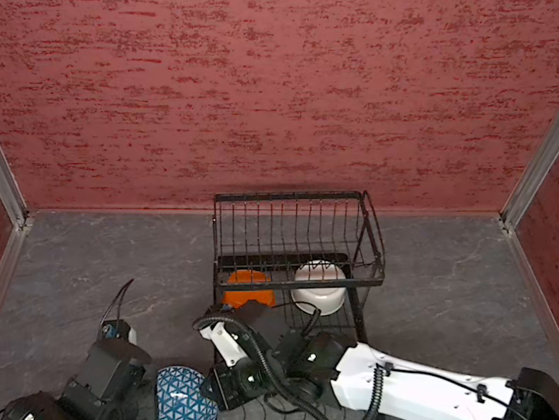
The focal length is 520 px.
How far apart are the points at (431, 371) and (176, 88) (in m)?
0.736
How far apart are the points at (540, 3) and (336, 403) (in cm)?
79.0
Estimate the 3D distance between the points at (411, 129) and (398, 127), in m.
0.028
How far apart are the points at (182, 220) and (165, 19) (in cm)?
45.8
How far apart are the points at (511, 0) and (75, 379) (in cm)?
92.7
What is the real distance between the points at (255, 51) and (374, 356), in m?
0.631
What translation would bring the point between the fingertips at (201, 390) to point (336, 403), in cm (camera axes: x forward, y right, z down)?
-20.8, 17.4, -3.7
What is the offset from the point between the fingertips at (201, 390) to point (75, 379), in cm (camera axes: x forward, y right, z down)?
-25.6, -11.6, -7.5
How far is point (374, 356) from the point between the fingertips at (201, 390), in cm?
33.0
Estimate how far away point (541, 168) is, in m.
1.153
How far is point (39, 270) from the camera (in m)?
1.129
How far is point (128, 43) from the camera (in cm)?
94.5
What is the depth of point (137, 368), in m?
0.567
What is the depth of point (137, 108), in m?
1.046
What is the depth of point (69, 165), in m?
1.174
